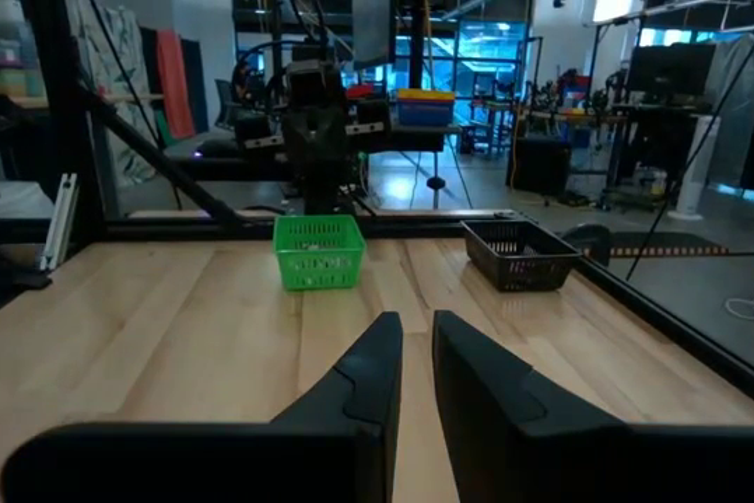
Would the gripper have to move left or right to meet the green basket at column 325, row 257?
left
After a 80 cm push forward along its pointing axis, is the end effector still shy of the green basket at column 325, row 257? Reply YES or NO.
NO
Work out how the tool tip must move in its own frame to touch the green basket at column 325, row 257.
left: 7.2 cm, then down: 14.3 cm, then forward: 41.7 cm
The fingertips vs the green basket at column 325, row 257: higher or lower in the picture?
lower
